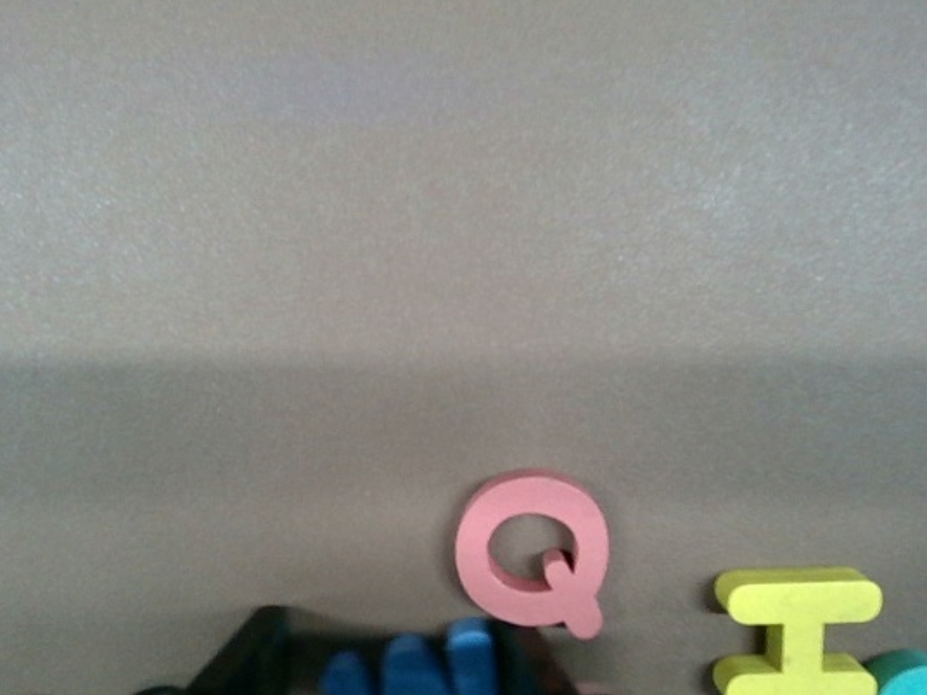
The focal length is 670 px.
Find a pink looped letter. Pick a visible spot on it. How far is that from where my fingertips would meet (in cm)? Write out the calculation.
Where the fingertips would meet: at (394, 660), depth ≈ 16.4 cm
Pink looped letter: at (559, 599), depth ≈ 14.3 cm
Forward = object depth − fingertip depth = 14.3 − 16.4 = -2.1 cm
Right of the fingertips ≈ 3.7 cm
Down from the fingertips ≈ -2.1 cm
Straight-line distance = √(forward² + right² + down²) = √((-2.1)² + 3.7² + (-2.1)²) = 4.7 cm
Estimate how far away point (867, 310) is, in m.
0.138
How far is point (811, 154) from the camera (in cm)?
13.4
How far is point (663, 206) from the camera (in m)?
0.136
